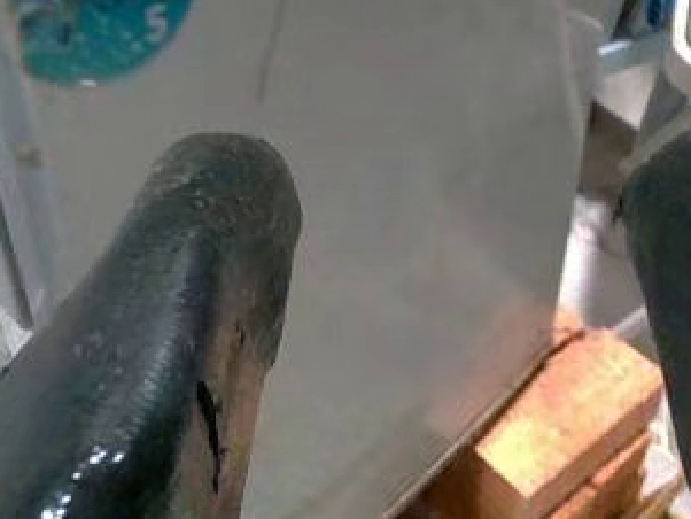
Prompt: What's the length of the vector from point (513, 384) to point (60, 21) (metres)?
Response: ~0.619 m

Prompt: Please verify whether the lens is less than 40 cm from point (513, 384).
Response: No.

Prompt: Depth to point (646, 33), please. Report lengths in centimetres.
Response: Roughly 115.2 cm from the viewpoint.

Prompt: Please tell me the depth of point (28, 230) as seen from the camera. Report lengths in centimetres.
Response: It's about 38.3 cm away.

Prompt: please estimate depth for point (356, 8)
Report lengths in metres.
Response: Its depth is about 0.452 m.

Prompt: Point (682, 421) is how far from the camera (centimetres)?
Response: Approximately 9.1 cm.

